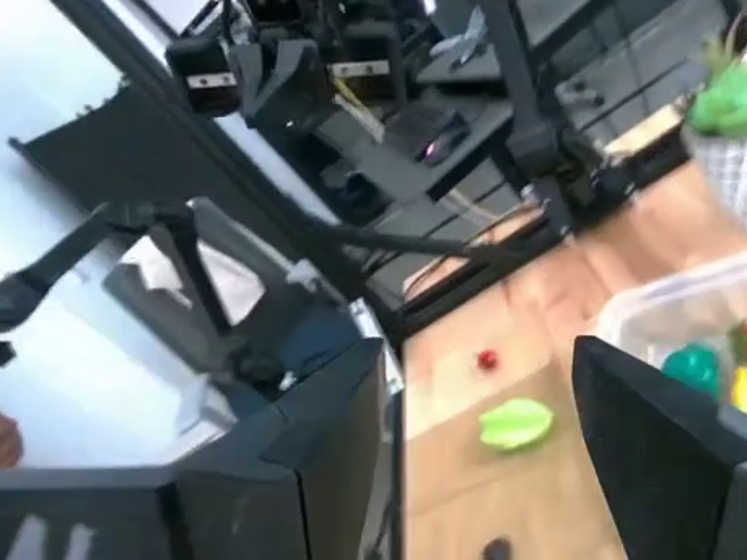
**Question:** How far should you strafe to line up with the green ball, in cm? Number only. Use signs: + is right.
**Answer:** 20.4

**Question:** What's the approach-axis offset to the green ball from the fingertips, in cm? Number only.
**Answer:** 29.0

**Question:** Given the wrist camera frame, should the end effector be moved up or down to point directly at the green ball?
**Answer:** down

